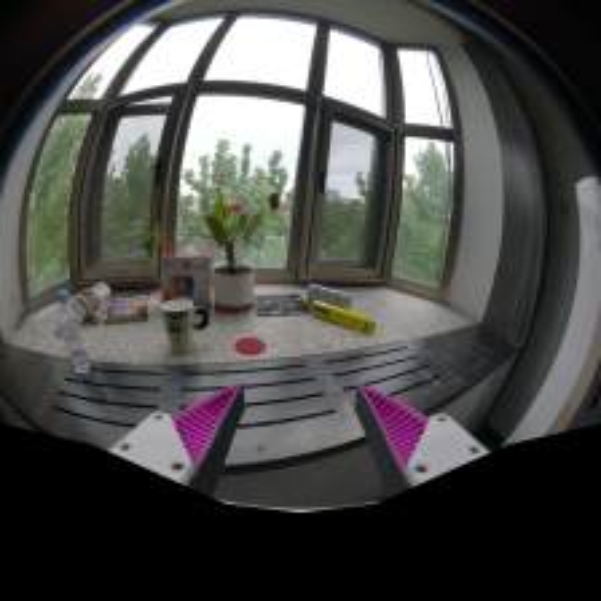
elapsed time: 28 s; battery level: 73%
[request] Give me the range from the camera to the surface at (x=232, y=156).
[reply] roughly 40.1 in
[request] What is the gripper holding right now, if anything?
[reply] The gripper isn't holding anything; its fingers are open and empty.
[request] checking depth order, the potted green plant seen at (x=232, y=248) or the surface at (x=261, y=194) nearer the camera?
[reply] the potted green plant seen at (x=232, y=248)
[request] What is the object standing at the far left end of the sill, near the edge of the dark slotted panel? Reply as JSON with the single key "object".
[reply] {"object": "clear plastic bottle"}
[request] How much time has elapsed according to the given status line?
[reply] The elapsed time is 28 s.
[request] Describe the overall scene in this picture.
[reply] A wide-angle view shows a speckled window sill with assorted items on it, including a mug, a potted plant, a bottle and some boxes. Behind it are tall framed windows looking out on green trees under a pale sky. A dark slotted panel runs along the front, and two gripper fingers with magenta ridges reach in from the bottom.
